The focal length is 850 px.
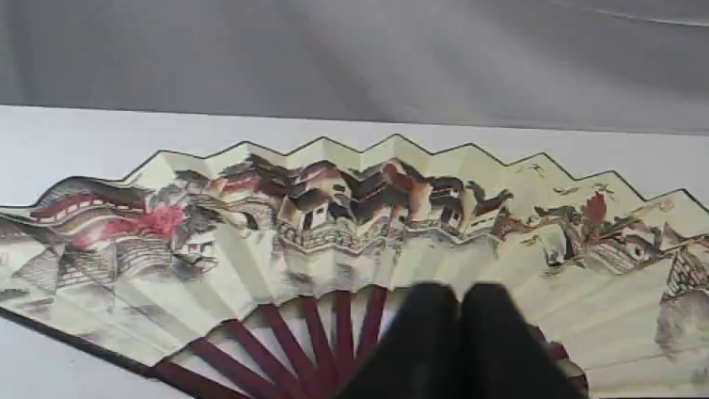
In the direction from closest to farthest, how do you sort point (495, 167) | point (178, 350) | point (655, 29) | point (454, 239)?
point (178, 350) < point (454, 239) < point (495, 167) < point (655, 29)

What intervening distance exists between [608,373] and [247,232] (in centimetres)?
24.2

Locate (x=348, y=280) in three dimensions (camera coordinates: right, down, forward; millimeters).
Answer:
(-3, 46, 490)

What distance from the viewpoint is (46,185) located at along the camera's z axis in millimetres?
601

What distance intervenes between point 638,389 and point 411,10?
108.3 centimetres

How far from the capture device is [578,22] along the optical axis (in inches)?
54.21

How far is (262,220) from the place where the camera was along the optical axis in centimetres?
55.1

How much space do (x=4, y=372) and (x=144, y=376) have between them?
0.067m

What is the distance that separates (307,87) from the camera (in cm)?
146.6

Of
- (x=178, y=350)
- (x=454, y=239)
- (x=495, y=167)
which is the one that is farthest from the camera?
(x=495, y=167)

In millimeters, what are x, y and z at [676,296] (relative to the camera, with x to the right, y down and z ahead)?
(175, 53, 451)

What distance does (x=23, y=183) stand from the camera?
0.602 meters

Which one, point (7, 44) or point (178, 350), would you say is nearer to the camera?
point (178, 350)

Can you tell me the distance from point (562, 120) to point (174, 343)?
111.5 centimetres

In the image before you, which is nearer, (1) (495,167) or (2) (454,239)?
(2) (454,239)

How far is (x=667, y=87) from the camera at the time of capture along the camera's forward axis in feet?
4.624

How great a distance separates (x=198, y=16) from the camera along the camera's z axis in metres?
1.431

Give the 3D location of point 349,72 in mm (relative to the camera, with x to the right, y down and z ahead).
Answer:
(-9, -216, 1448)

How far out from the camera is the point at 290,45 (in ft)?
4.713

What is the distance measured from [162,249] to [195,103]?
1007mm

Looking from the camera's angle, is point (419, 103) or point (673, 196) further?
point (419, 103)

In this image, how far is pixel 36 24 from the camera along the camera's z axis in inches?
57.93

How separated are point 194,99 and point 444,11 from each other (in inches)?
17.97
